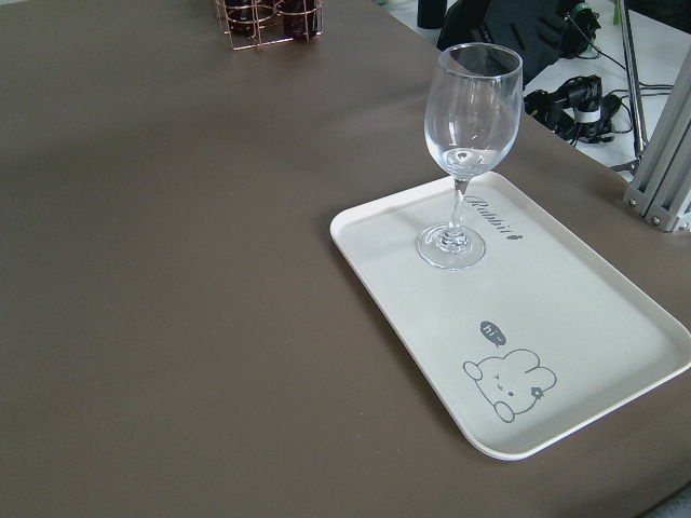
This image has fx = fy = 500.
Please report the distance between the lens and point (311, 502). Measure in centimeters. 34.8 cm
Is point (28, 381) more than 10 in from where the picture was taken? yes
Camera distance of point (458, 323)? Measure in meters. 0.452 m
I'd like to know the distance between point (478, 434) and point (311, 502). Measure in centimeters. 13.3 cm
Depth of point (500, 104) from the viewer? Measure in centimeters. 37.6 cm
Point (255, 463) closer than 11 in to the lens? no
